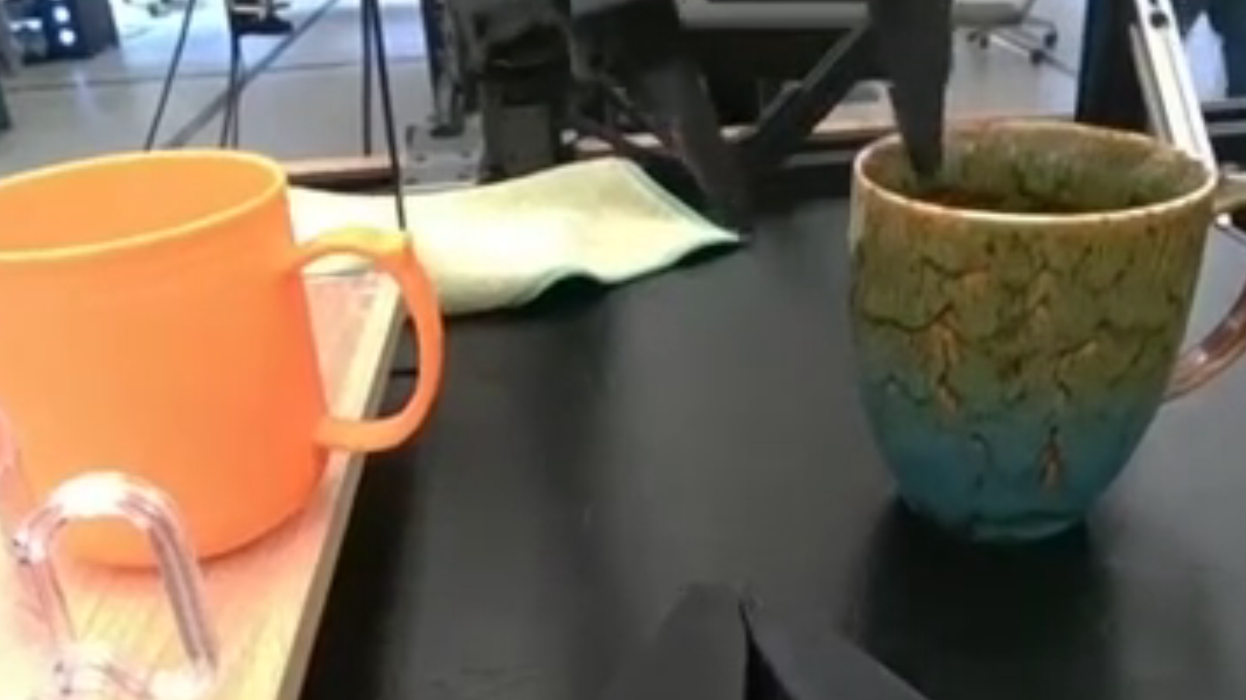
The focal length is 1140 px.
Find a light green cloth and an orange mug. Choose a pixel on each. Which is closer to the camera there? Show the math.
Light green cloth: pixel (575, 222), depth ~ 59.2 cm
Orange mug: pixel (117, 264), depth ~ 24.3 cm
Compare the depths: 24.3 < 59.2
Closer: orange mug
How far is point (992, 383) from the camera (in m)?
0.311
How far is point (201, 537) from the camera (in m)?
0.286
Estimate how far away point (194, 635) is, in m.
0.191
